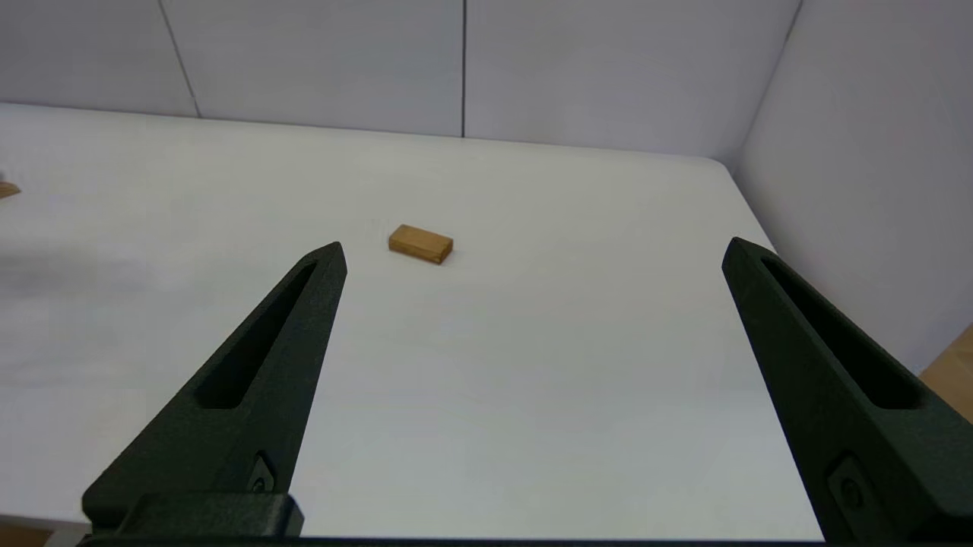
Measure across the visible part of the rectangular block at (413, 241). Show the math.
Actual span ≈ 6.1 cm
Edge pixels: (391, 235), (450, 253)
Span in pixels = √((450 - 391)² + (253 - 235)²) = 62 px
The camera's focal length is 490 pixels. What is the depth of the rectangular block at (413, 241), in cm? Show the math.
Depth = focal length · actual span / span in pixels = 490 · 6.1 / 62 = 48.2 cm
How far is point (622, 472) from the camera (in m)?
0.316
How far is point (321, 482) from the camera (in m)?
0.303
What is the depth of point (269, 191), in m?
0.563
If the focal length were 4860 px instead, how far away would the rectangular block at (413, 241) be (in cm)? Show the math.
Depth = focal length · actual span / span in pixels = 4860 · 6.1 / 62 = 478.2 cm
